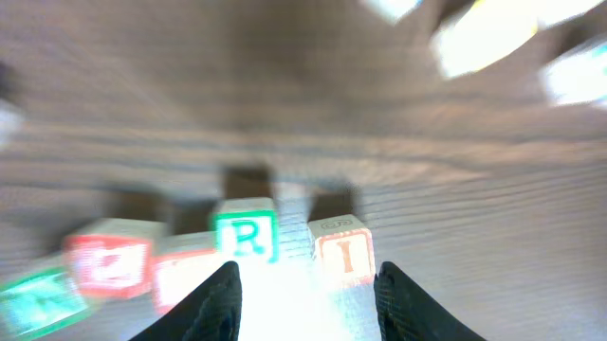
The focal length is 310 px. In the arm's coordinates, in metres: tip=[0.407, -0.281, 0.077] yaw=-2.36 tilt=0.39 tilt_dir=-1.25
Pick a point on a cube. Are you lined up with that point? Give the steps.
Cube: at (340, 235)
Where the gripper would land: (277, 214)
Error right in the image ≈ 0.028 m
Error up in the image ≈ -0.004 m
Image right, in the arm's axes = (cos(yaw), sin(yaw)) = (cos(-2.36), sin(-2.36)) = (-0.710, -0.704)
Image up, in the arm's axes = (-sin(yaw), cos(yaw)) = (0.704, -0.710)
Move = error right × image right + error up × image up = 0.028 × (-0.710, -0.704) + (-0.004) × (0.704, -0.710) = (-0.023, -0.017) m
Goal = tip + move = (0.407, -0.281) + (-0.023, -0.017) = (0.384, -0.298) m
Length of the move = √((-0.023)² + (-0.017)²) = 0.029 m
Lined up (within 0.02 m)? 0.029 ≥ 0.02, so no
